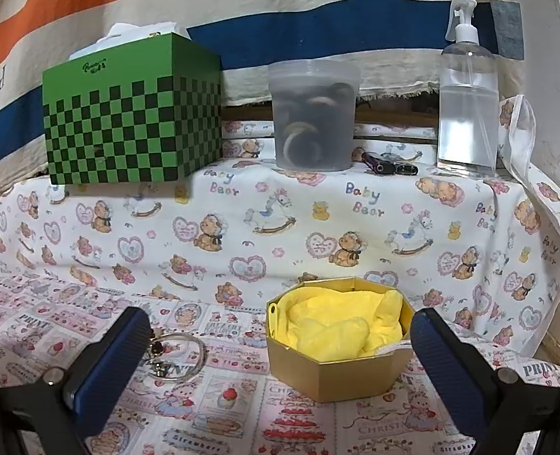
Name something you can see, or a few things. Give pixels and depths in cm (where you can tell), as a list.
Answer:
- translucent tub (313, 116): 26.5 cm
- gold octagonal box (336, 356): 19.0 cm
- clear spray bottle (467, 92)

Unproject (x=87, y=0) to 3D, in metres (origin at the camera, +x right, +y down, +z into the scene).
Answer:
(-0.256, -0.297, 0.261)

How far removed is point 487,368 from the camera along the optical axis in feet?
0.208

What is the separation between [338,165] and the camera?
0.934 ft

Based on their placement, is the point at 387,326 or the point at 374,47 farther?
the point at 374,47

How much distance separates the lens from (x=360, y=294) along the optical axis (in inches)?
10.98

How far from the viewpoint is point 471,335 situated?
0.833 ft

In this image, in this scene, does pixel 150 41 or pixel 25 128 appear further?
pixel 25 128

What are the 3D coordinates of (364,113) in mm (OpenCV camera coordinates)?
(111, -149, 373)

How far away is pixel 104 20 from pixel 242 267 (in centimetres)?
38.0

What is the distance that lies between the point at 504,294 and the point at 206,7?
1.585 ft

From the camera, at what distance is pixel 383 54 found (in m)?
0.278

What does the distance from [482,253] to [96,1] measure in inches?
22.11

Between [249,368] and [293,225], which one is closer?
[249,368]

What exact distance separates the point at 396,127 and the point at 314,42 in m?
0.143

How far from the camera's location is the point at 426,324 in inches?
3.58

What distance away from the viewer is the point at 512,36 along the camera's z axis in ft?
0.658

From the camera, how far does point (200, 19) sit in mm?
302
